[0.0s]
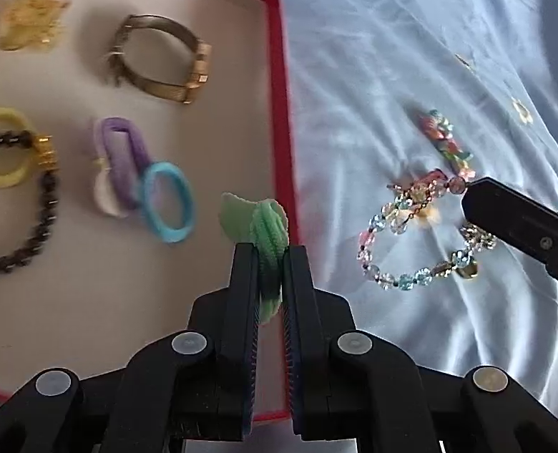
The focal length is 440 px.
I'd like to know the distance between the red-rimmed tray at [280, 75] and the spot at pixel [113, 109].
10.6 cm.
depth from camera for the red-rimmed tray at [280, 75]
26.1 cm.
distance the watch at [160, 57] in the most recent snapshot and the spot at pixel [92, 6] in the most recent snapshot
5.6 cm.
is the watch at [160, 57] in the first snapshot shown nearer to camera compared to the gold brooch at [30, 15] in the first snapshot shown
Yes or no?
No.
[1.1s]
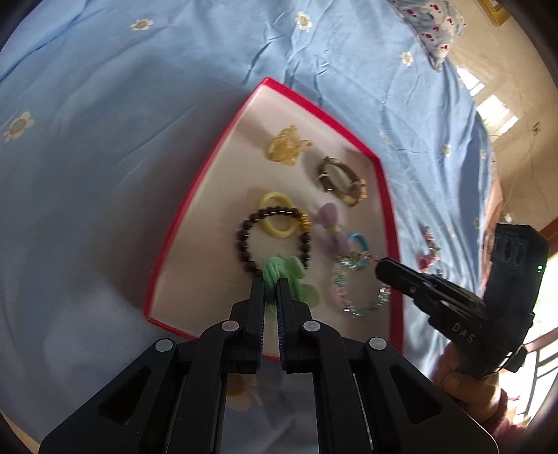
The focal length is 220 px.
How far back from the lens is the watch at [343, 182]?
24.9 cm.
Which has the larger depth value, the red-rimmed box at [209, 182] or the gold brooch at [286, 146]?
The gold brooch.
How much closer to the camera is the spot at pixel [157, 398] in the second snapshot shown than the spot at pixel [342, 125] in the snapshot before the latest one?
26.6 cm.
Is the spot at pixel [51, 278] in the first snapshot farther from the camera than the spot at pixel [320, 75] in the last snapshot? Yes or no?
No.
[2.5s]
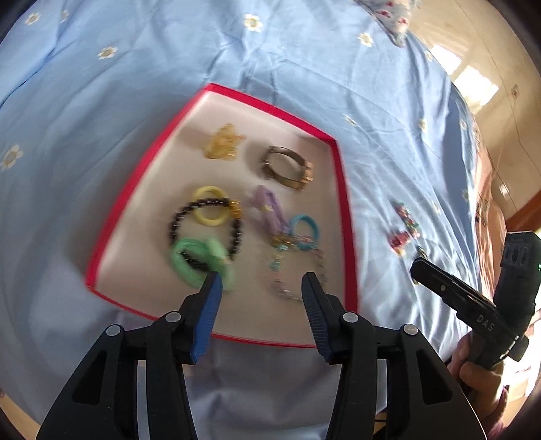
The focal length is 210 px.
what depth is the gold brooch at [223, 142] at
20.2 cm.
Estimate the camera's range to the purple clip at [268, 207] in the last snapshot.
19.2 cm.
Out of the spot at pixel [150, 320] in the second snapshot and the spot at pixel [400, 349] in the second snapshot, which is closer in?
The spot at pixel [150, 320] in the second snapshot.
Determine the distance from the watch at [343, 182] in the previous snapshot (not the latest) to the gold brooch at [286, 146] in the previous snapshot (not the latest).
9.8 cm.
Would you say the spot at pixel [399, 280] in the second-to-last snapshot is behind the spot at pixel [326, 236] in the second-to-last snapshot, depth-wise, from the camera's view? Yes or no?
No.
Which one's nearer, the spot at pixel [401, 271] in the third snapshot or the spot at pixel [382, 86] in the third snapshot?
The spot at pixel [401, 271] in the third snapshot.
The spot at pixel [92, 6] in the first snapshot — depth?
22.7 cm.
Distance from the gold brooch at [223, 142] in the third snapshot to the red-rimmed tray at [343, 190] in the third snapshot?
15.2 cm.
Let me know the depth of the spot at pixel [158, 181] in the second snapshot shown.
12.8 cm.
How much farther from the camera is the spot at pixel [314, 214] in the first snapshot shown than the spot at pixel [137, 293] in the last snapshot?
13.2 cm.
